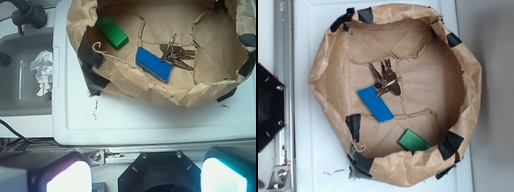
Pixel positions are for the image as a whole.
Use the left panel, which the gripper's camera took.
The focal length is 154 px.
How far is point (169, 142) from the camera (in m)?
0.278
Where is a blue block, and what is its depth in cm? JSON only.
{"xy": [153, 64], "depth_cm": 26.6}
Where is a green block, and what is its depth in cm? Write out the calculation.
Location: (111, 32)
Endpoints: (99, 18), (123, 45)
Apparent span = sqrt((123 - 99)^2 + (45 - 18)^2) = 36 px
Physical span ≈ 6.9 cm
Distance = focal length * physical span / apparent span = 154 * 6.9 / 36 = 29.5 cm
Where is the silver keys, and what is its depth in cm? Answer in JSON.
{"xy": [176, 53], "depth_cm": 28.3}
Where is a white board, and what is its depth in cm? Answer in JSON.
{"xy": [163, 121], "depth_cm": 28.1}
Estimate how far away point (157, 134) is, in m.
0.279
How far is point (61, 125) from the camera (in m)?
0.285
